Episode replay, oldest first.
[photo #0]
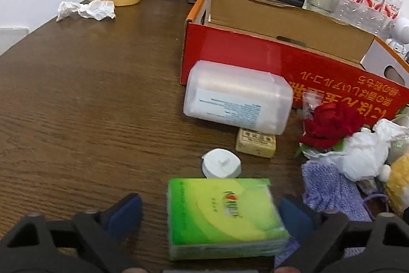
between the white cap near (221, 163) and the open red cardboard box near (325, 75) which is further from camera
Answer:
open red cardboard box
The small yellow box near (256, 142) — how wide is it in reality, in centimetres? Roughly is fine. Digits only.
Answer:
2
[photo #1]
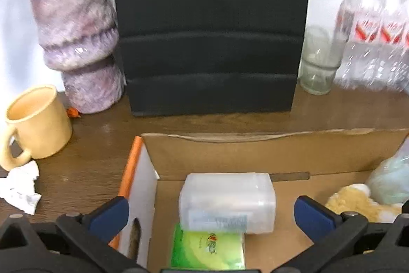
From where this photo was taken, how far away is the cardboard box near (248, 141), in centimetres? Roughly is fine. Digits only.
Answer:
27
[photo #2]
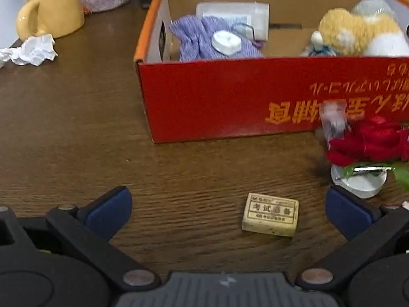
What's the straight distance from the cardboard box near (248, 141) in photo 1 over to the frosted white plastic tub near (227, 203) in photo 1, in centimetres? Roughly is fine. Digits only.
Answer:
7
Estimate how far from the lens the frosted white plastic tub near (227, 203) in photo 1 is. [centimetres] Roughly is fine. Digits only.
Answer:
23
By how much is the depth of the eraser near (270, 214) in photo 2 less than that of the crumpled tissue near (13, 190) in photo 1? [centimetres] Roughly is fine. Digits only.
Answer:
10
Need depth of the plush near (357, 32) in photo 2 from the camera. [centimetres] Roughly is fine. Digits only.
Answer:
31
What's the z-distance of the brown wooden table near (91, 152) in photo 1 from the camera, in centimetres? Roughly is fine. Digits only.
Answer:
35
